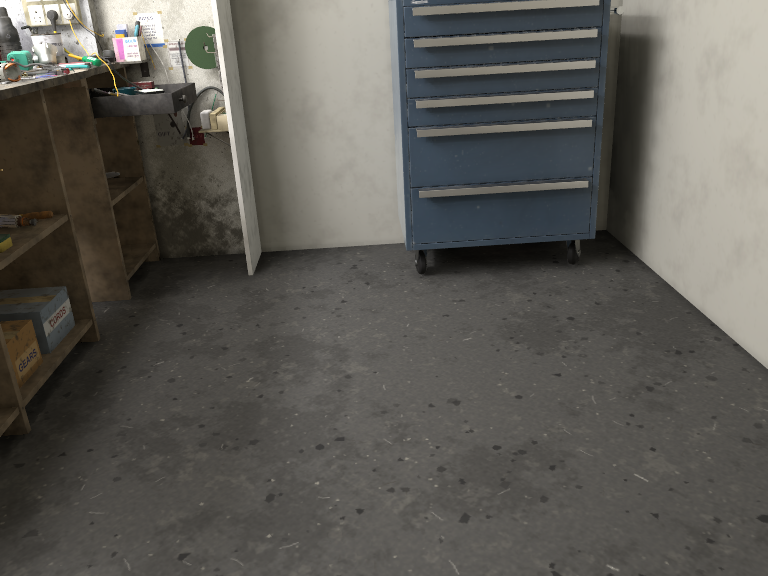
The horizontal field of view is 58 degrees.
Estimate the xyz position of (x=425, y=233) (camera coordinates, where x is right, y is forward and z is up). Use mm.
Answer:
(147, 2432, 193)

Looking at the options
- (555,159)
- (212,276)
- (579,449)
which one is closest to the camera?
(579,449)

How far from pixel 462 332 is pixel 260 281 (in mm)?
877

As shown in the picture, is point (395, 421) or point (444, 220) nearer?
point (395, 421)

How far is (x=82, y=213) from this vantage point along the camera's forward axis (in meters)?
2.367

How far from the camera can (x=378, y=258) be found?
9.075 ft

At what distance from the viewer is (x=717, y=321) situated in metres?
2.054

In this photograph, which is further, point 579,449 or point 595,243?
point 595,243

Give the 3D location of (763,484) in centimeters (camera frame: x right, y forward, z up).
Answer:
(76.8, 139.1, -39.8)

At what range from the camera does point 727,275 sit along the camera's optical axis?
197.9 cm

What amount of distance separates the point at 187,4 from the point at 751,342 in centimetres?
220.8

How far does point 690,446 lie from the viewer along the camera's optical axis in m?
1.519

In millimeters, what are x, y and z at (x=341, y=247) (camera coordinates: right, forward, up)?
(-180, 2918, 172)

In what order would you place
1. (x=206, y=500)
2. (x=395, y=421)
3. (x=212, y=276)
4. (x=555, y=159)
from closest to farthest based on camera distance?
(x=206, y=500), (x=395, y=421), (x=555, y=159), (x=212, y=276)

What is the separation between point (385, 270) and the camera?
2636 millimetres

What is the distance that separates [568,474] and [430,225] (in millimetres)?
1169

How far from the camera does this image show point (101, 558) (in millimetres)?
1297

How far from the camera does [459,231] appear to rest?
2435mm

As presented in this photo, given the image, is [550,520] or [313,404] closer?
[550,520]

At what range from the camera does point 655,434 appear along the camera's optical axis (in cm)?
156.7

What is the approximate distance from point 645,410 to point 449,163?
1073mm

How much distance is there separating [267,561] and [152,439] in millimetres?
537

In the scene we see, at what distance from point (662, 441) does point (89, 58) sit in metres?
2.114
